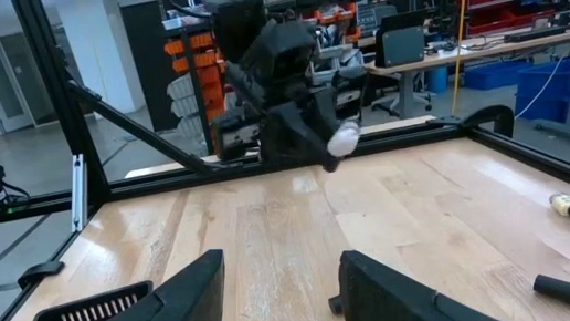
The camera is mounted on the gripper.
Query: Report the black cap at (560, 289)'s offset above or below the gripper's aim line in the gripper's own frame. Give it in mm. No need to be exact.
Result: 116mm down
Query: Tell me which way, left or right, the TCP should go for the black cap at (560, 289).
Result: right
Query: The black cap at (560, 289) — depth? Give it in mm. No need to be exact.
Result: 294mm
